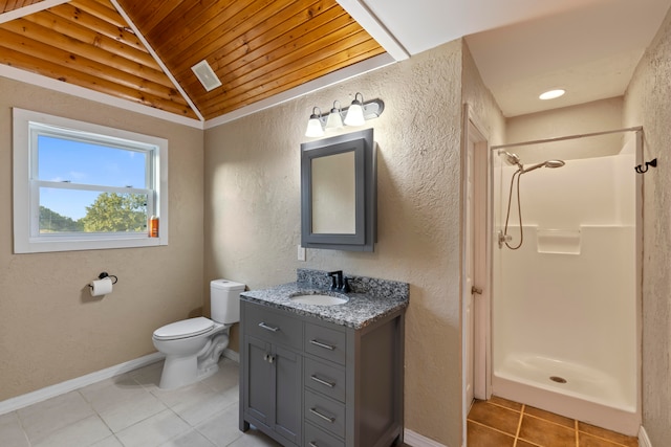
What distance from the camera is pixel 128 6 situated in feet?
7.63

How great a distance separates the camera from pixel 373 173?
185cm

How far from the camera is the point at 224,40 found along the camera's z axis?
7.50 ft

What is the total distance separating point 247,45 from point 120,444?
2.69 metres

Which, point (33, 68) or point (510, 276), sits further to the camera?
point (510, 276)

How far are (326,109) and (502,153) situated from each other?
149 cm

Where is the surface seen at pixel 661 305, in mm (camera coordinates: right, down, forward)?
(1596, 401, 1506)

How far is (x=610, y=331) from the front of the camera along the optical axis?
245 cm

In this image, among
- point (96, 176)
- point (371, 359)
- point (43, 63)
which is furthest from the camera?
point (96, 176)

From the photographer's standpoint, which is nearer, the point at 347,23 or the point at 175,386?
the point at 347,23

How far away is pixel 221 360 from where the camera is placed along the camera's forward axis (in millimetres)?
2863

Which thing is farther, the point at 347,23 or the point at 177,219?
the point at 177,219

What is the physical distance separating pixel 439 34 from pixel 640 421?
2504mm

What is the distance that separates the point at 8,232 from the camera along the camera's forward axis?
2096 mm

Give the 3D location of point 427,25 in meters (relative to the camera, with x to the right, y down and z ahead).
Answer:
(0.46, -1.00, 1.54)

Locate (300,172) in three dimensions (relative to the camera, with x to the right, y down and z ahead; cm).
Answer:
(-26, -39, 231)

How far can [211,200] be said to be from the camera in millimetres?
3105

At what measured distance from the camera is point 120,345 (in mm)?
2613

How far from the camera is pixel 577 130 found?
264 centimetres

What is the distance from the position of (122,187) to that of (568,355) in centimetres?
413

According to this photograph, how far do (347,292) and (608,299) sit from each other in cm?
218

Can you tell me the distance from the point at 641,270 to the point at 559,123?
1.51 m

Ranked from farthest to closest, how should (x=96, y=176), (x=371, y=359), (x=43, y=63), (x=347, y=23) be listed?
(x=96, y=176) > (x=43, y=63) > (x=347, y=23) > (x=371, y=359)
